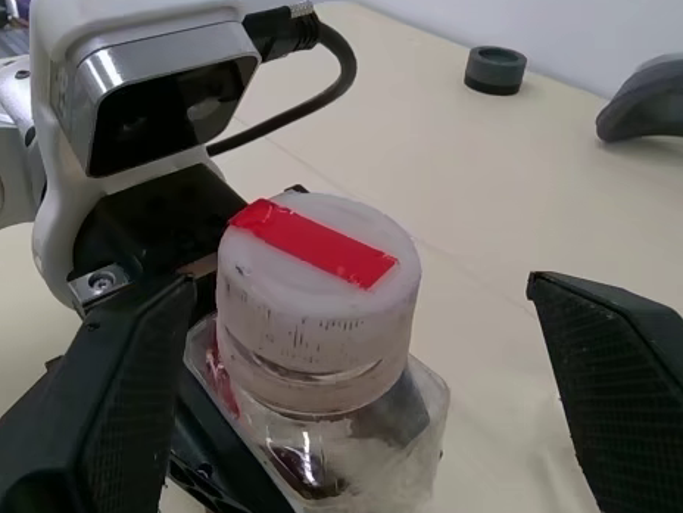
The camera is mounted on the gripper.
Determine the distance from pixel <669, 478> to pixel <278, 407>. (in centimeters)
6.6 cm

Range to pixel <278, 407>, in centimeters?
11.2 cm

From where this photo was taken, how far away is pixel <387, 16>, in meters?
0.829 m

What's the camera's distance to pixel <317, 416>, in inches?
4.5 in

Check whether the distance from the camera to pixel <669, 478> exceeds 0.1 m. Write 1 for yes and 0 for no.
0

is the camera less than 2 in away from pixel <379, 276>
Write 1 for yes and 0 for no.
0

